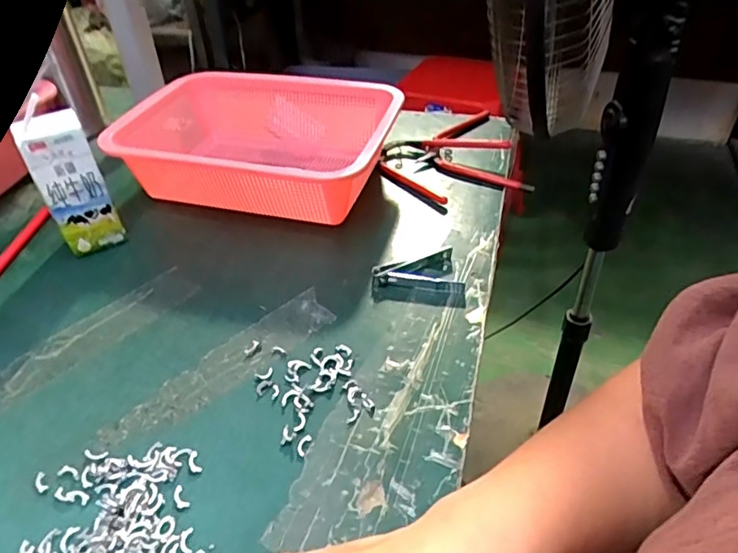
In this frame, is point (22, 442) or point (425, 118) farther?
point (425, 118)

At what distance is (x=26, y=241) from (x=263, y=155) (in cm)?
25.3

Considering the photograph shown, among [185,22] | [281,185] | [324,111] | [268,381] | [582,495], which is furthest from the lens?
[185,22]

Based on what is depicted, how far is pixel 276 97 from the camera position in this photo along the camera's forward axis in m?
0.613

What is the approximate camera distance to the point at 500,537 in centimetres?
24.0

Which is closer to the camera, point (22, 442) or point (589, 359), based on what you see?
point (22, 442)

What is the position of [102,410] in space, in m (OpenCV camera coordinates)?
(-0.182, 0.091, 0.377)

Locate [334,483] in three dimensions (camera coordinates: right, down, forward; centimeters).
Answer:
(-2.0, 12.3, 33.0)

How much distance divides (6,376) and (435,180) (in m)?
0.415

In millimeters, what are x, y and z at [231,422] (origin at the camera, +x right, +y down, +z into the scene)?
(-91, 96, 365)

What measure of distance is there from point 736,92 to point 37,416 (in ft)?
8.047

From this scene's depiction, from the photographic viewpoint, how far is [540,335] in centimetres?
135.2

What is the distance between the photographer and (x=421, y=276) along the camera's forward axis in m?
0.450

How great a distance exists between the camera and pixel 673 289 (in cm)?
159.2

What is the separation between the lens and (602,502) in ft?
0.865

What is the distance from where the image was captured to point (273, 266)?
0.484 metres

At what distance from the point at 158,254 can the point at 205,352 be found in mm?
135

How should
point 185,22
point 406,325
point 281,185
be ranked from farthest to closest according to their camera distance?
point 185,22
point 281,185
point 406,325

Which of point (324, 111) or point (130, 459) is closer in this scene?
point (130, 459)

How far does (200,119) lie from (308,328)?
337 mm

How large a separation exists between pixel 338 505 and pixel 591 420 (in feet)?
0.490

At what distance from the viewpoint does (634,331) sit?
145.1cm

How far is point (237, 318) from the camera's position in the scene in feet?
1.434
